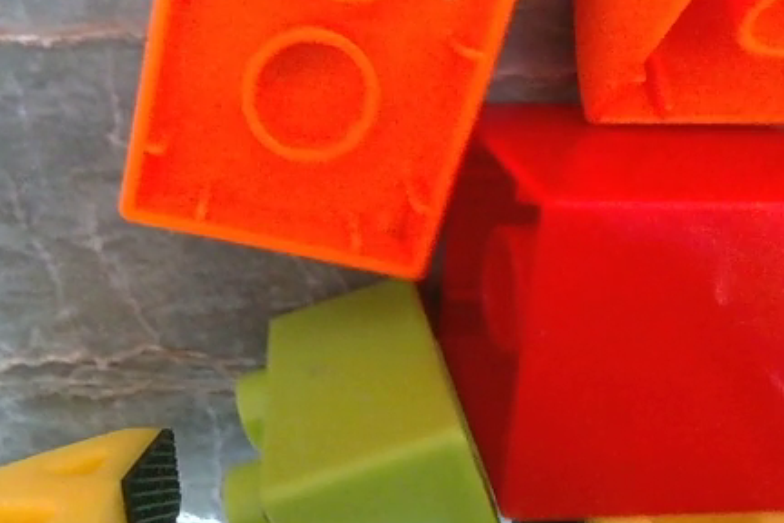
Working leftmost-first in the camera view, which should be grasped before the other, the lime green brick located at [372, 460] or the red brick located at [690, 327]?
the lime green brick
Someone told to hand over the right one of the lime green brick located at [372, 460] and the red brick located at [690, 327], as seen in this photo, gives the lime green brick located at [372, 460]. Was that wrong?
yes
